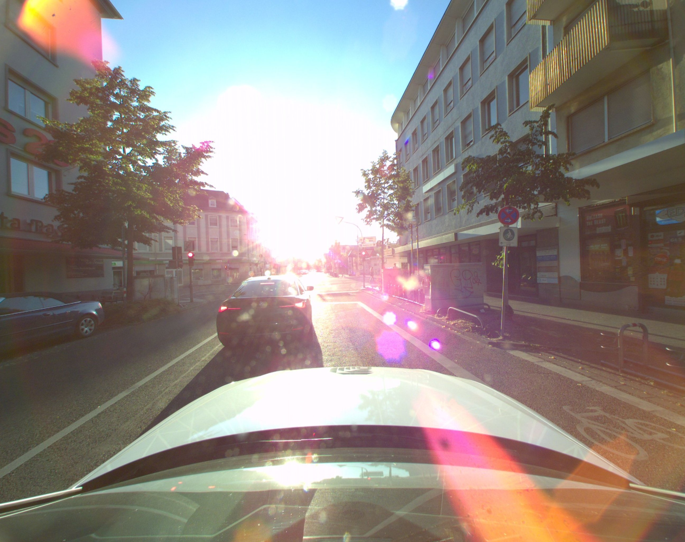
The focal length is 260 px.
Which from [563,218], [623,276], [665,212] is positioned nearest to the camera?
[665,212]

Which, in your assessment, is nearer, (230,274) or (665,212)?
(665,212)

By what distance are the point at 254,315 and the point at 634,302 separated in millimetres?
10111

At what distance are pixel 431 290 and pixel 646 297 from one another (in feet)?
18.2

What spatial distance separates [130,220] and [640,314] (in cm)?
1732

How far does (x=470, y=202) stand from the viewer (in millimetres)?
6894

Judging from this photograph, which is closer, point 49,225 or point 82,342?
point 82,342

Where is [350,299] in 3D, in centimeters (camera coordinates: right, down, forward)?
(14, 157, 1351)

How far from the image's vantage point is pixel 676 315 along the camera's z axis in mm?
6385

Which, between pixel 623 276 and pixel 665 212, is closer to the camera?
pixel 665 212

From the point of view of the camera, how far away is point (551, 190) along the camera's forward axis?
518 cm

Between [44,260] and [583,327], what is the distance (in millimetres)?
18417

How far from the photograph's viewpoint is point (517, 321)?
6.60 meters

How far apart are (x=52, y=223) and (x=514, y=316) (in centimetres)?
1788

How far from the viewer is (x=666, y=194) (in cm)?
623

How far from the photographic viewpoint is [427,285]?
9.08 m

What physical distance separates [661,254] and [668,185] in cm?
171

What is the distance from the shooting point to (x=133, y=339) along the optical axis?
6508 millimetres

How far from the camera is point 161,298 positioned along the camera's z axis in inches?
420

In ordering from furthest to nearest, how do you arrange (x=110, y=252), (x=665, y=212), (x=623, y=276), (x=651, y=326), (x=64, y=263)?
(x=110, y=252), (x=64, y=263), (x=623, y=276), (x=665, y=212), (x=651, y=326)

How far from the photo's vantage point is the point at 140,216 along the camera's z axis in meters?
10.4

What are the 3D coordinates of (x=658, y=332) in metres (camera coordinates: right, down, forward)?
(6.43, 1.28, 5.29)

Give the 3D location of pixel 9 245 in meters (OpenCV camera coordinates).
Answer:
(-10.89, -0.75, 8.25)
